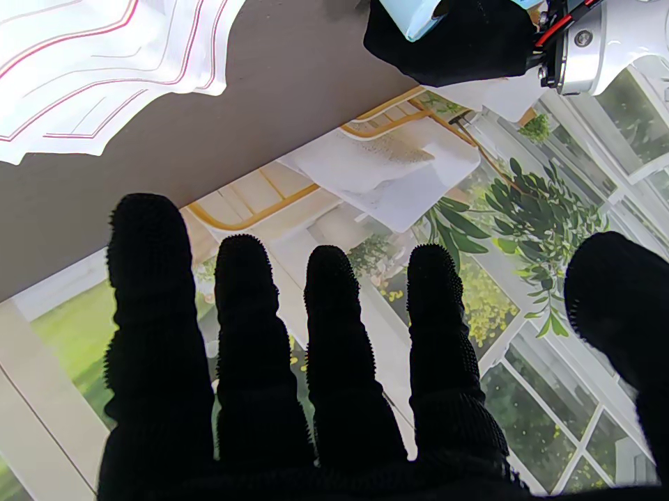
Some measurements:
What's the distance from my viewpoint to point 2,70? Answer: 17.0 cm or so.
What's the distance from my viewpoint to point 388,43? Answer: 30.8 cm or so.
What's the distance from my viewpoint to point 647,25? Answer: 25.2 cm or so.
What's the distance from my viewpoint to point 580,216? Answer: 75.3 cm or so.
